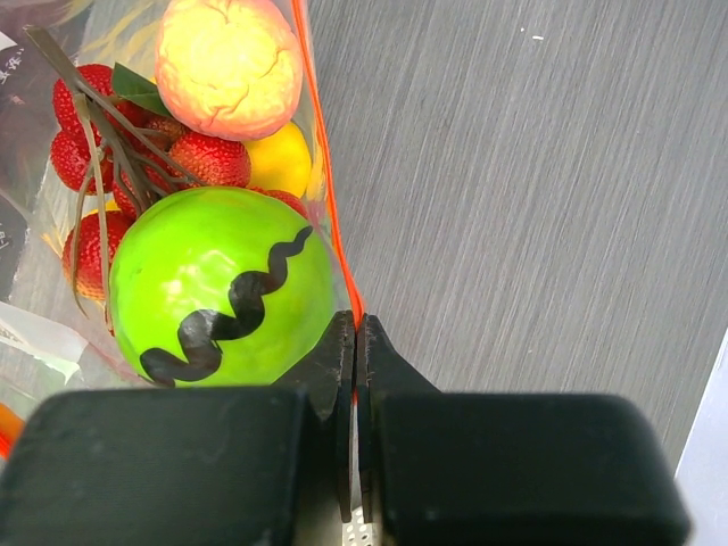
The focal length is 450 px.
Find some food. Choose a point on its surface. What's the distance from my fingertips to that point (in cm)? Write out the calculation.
Where the fingertips would meet: at (357, 326), depth ≈ 14.9 cm
Food: at (229, 71), depth ≈ 18.1 cm
Forward = object depth − fingertip depth = 18.1 − 14.9 = 3.2 cm
Right of the fingertips ≈ -5.3 cm
Down from the fingertips ≈ -10.0 cm
Straight-line distance = √(forward² + right² + down²) = √(3.2² + (-5.3)² + (-10.0)²) = 11.8 cm
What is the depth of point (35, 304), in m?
0.312
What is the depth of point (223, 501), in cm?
3.0
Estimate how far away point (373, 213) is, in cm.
37.5
